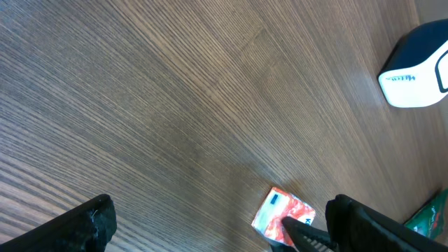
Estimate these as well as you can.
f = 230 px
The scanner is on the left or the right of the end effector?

right

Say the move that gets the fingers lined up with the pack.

right 0.061 m, then down 0.137 m

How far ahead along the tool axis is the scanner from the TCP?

approximately 0.245 m

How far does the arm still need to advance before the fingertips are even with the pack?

approximately 0.130 m

